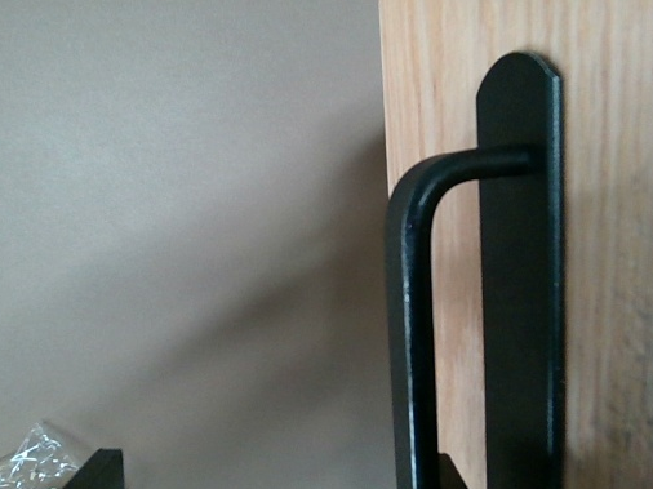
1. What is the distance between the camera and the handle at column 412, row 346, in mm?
The depth is 114 mm.
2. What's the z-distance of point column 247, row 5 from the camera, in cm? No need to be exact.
It's about 34 cm away.
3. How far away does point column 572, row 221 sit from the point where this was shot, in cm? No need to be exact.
Depth: 12 cm.
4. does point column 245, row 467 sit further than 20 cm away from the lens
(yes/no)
yes
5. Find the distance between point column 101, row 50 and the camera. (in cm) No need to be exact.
Looks like 32 cm.
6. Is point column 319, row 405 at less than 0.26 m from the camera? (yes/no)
no
